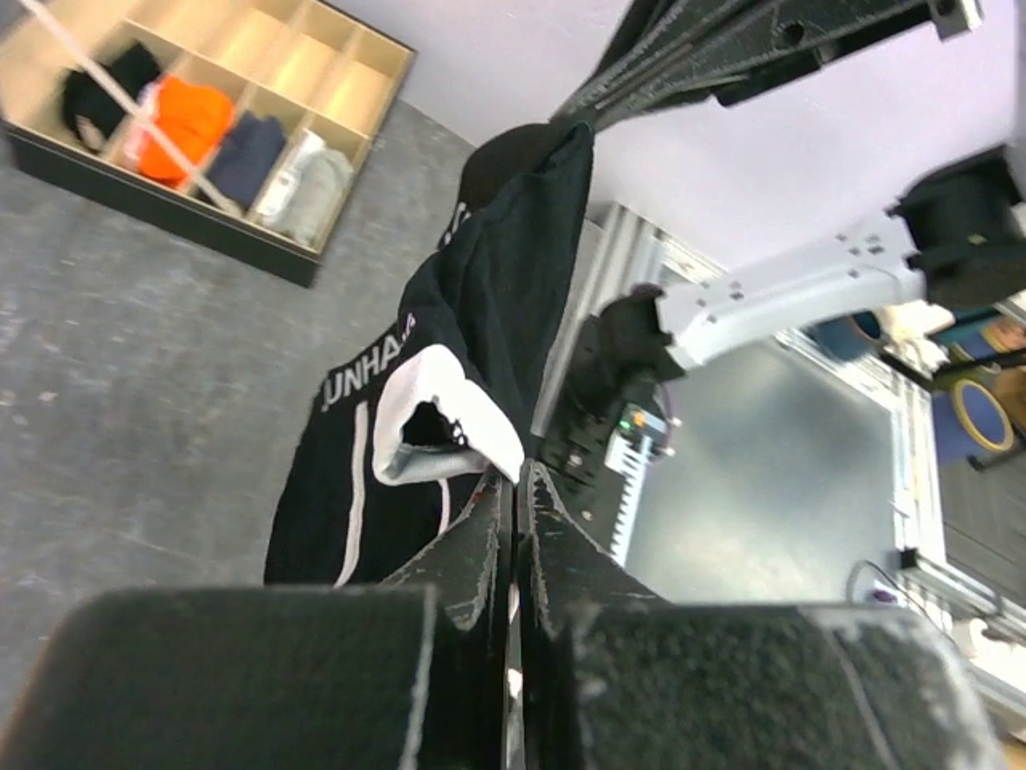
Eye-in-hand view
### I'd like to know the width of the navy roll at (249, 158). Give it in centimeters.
4.4 cm.

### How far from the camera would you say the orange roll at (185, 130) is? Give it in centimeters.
52.9 cm.

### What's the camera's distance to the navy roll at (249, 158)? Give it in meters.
0.553 m.

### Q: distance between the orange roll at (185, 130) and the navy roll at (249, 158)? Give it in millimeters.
53 mm.

